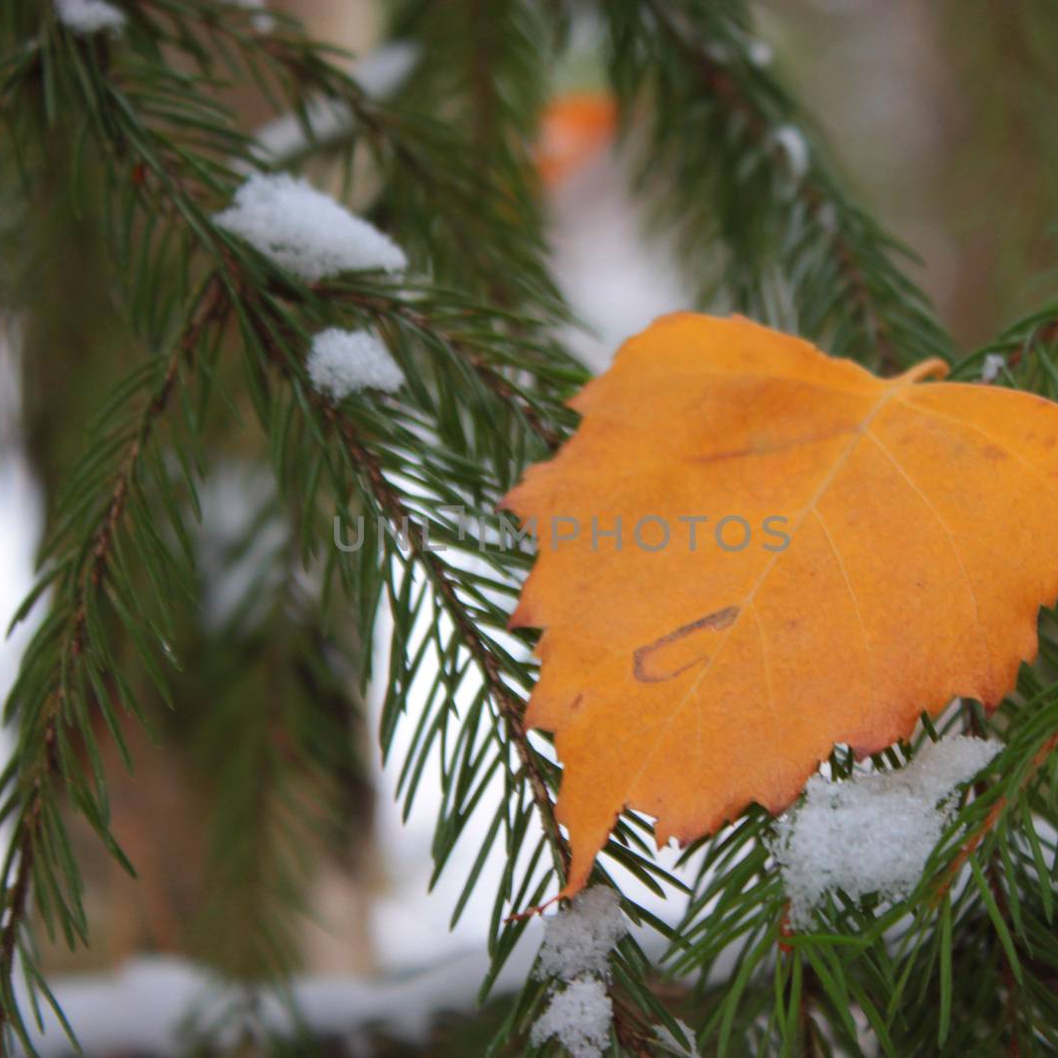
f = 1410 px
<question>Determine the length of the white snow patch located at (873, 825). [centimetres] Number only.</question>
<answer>2.0</answer>
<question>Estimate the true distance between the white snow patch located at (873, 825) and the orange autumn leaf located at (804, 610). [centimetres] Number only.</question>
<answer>1.8</answer>
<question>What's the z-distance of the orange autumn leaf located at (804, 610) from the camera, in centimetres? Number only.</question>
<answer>11.7</answer>
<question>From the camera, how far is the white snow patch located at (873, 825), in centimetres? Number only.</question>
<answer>11.2</answer>
